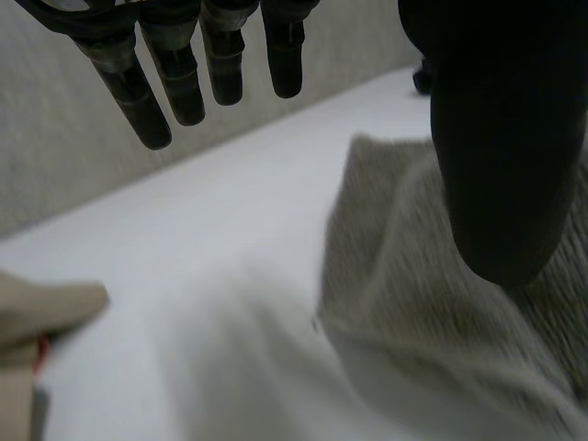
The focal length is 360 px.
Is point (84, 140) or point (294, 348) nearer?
point (294, 348)

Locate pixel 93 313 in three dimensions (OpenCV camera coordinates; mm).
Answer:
(-171, 76, 303)

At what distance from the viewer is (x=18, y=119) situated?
1.816 feet

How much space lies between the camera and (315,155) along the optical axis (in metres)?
0.520

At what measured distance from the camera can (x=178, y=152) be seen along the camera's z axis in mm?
700

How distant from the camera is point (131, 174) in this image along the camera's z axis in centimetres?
66.5

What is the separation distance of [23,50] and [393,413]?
67.5 cm

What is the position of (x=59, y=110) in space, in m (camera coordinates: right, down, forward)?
(-0.381, -0.183, 0.577)

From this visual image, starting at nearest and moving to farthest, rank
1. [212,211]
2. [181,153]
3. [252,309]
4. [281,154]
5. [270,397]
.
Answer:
1. [270,397]
2. [252,309]
3. [212,211]
4. [281,154]
5. [181,153]

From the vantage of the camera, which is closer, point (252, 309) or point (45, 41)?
point (252, 309)

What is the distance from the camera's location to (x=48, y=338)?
0.982ft

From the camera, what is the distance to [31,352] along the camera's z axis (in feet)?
0.896

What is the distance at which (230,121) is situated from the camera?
737 millimetres

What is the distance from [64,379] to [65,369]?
1.0cm

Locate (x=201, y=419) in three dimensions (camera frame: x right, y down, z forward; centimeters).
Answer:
(-5.4, 11.3, 20.6)

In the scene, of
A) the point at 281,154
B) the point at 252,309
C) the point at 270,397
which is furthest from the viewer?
the point at 281,154

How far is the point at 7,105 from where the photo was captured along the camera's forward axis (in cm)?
54.2

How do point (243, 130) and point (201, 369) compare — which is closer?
point (201, 369)

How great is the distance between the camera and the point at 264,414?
19.9 centimetres

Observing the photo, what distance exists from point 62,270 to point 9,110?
11.98 inches

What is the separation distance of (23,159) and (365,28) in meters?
0.752

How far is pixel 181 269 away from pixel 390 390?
0.755 feet

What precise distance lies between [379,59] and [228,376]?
880mm
